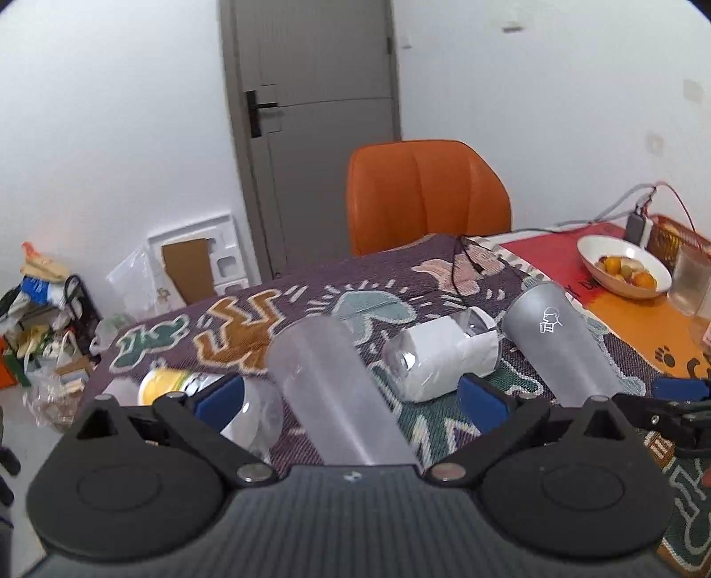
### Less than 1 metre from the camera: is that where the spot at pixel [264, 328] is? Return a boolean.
True

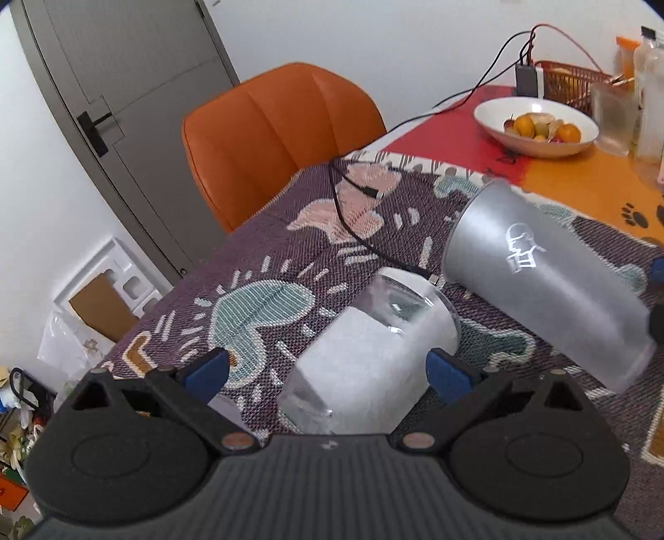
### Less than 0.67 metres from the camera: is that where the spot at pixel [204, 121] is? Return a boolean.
True

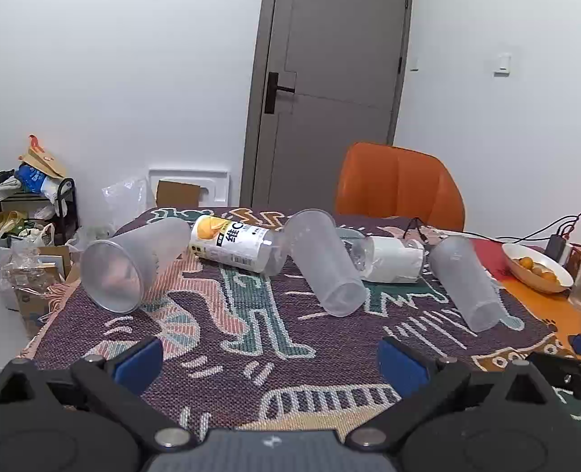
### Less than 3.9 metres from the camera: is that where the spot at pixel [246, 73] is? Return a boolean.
True

